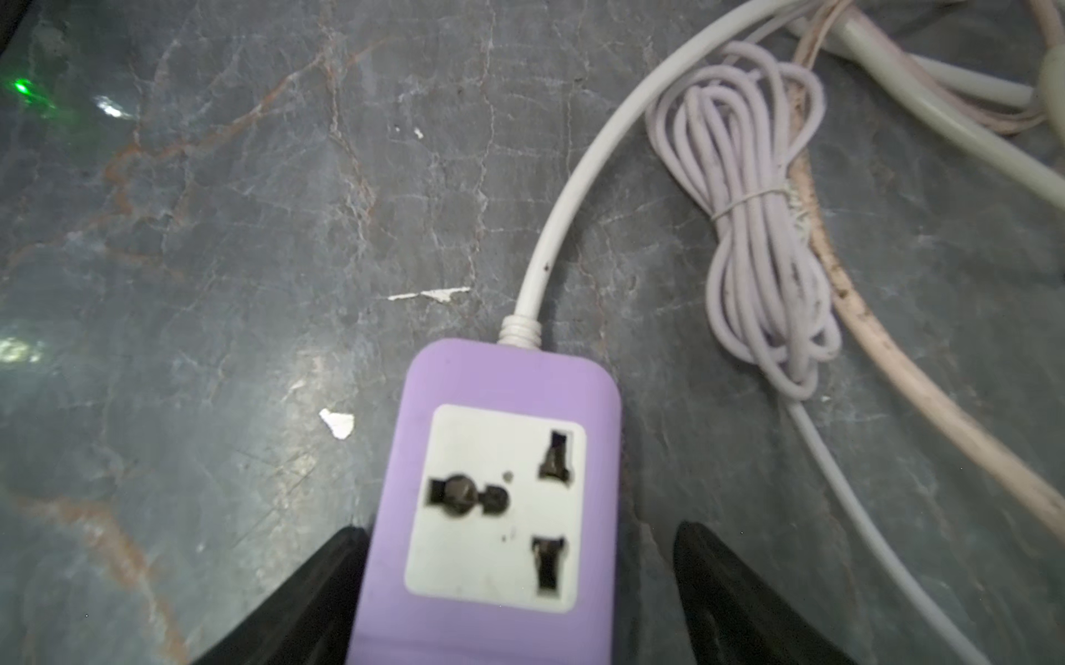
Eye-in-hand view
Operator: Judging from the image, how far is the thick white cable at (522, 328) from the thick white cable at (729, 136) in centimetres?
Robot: 9.4
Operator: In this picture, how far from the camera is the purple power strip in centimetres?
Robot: 7.0
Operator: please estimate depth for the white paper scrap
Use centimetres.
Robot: 10.6
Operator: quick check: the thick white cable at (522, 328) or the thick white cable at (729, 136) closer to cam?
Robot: thick white cable at (522, 328)
